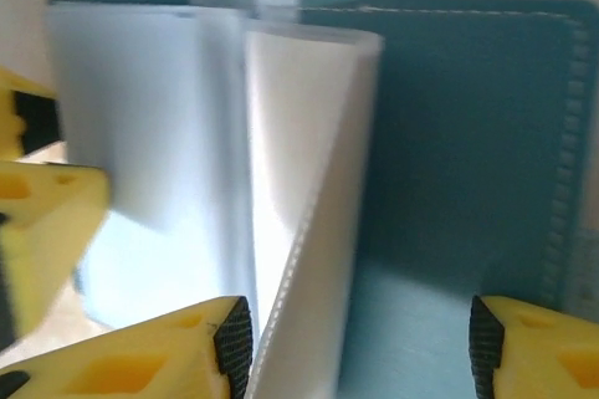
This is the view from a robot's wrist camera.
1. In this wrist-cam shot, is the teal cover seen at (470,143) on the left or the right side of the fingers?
Right.
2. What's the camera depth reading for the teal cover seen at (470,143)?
Approx. 9.1 cm.
